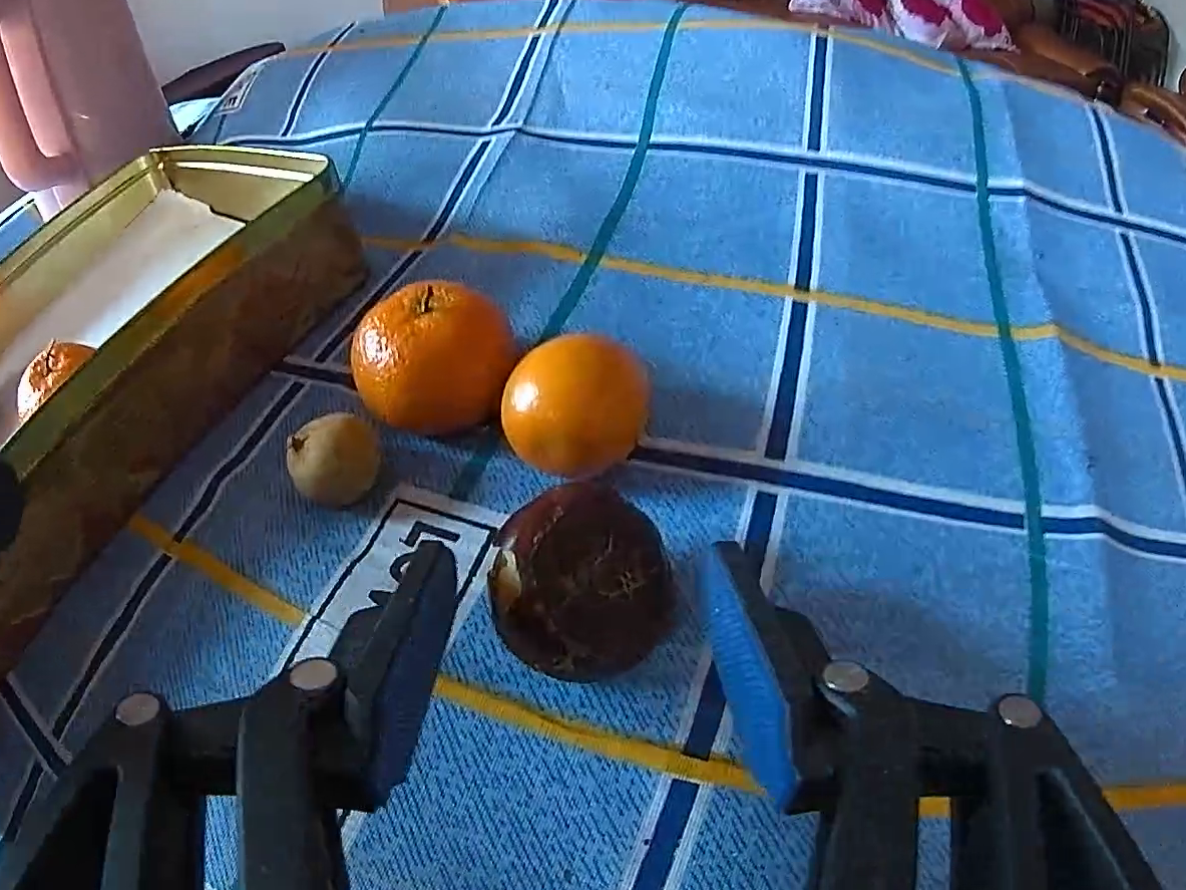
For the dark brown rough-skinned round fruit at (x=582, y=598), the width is 36 mm.
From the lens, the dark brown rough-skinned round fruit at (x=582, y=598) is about 109 mm away.
